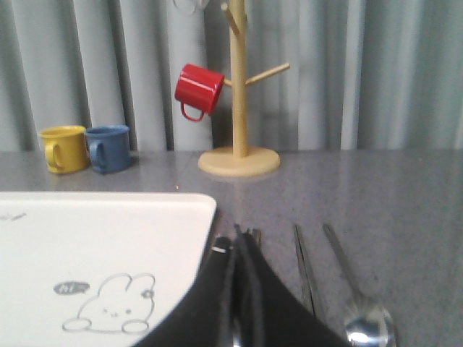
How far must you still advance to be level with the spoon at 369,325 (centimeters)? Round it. 11 centimeters
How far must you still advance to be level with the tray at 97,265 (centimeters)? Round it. 19 centimeters
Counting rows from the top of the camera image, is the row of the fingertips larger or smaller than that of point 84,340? Smaller
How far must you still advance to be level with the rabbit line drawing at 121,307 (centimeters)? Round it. 13 centimeters
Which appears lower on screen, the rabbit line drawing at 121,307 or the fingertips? The rabbit line drawing at 121,307
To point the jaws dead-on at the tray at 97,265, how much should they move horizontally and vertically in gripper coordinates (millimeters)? Left 133 millimeters, down 144 millimeters
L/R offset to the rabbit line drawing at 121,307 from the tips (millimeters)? Left 92 millimeters
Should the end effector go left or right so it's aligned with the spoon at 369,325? Right
